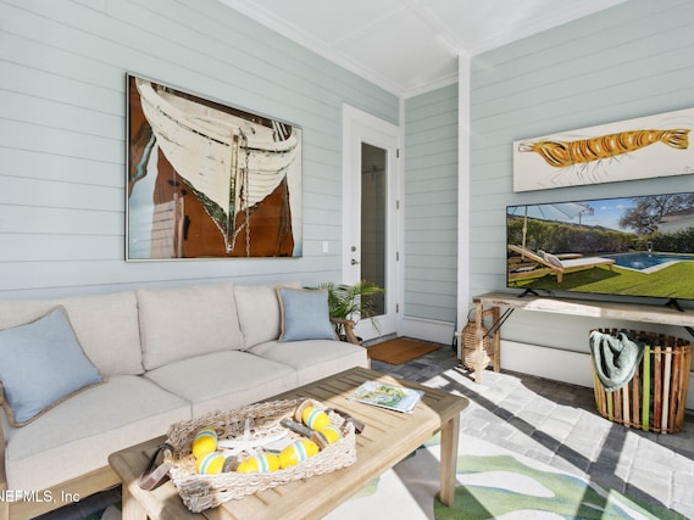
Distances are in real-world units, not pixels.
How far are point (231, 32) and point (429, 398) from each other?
306 centimetres

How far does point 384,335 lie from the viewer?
4.65m

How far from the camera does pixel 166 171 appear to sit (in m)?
2.66

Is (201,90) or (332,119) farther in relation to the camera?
(332,119)

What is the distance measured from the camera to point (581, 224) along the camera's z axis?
323 centimetres

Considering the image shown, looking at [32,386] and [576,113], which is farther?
[576,113]

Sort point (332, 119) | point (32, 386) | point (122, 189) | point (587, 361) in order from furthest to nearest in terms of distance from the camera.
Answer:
point (332, 119), point (587, 361), point (122, 189), point (32, 386)

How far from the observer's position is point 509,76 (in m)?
3.75

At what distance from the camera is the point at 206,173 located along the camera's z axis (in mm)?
2898

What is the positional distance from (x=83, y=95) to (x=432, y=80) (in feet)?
11.6

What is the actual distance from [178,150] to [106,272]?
96 cm

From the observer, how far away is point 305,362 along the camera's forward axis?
2423 millimetres

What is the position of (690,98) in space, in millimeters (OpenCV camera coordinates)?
(2483, -1173, 2898)

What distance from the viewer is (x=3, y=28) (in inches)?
79.6

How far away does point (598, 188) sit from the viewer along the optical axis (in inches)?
128

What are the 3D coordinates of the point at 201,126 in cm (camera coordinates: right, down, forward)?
(-108, -100, 287)

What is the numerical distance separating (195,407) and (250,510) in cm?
92

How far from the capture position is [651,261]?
2914 mm

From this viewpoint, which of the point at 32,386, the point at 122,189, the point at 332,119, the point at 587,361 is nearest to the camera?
the point at 32,386

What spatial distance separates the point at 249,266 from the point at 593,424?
2.71 metres

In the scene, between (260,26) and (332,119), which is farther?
(332,119)

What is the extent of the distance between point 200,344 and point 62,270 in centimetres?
91

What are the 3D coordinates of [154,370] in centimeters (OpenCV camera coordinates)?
(-111, 64, 221)
